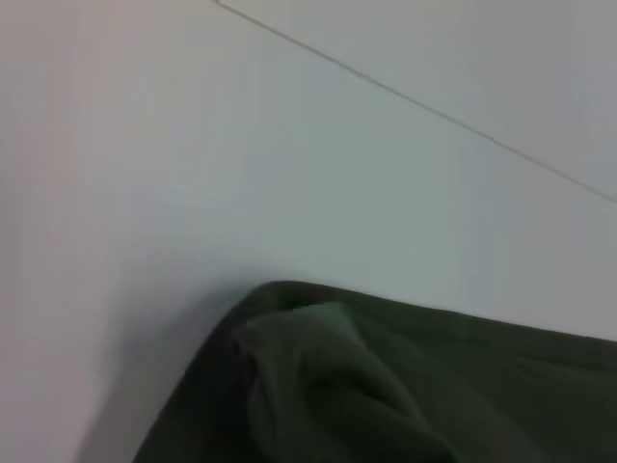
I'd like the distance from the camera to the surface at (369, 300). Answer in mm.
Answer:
315
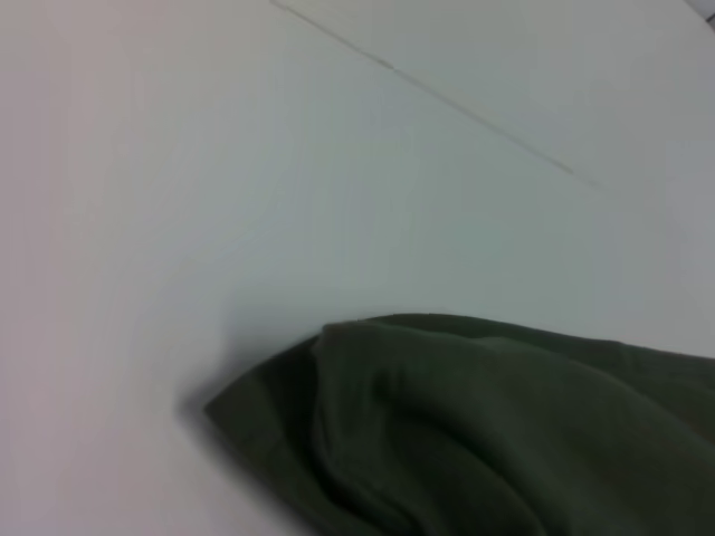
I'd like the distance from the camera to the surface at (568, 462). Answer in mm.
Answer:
264
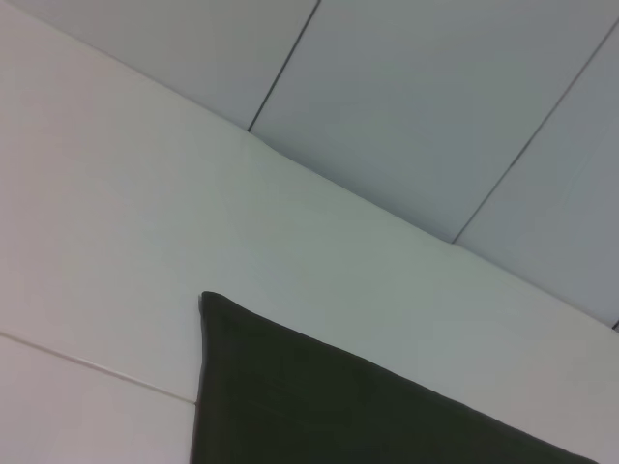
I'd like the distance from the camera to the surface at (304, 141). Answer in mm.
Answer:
873
